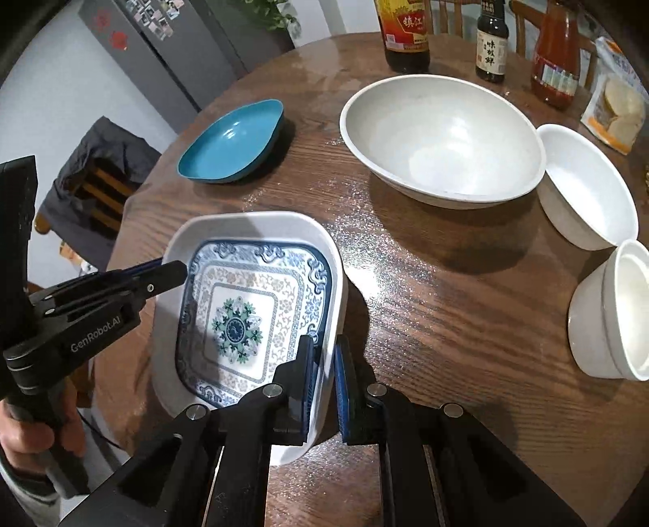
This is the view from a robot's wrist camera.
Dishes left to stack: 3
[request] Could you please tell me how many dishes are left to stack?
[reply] 3 dishes
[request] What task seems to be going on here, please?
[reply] Someone seems to be using hand-held grippers to handle or stack the dishes on the table.
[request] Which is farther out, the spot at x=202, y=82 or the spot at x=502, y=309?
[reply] The spot at x=202, y=82 is the more distant one.
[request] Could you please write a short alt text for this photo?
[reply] Black grippers reach over a wooden table set with plates, bowls and bottles.
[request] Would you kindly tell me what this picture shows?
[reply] It shows a round wooden table with a patterned square plate stacked in a white dish, a blue dish, white bowls and some sauce bottles, with black grippers in front and a person's hand at the left.
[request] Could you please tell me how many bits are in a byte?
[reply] Eight bits
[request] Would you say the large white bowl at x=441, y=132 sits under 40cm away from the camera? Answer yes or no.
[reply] Yes.
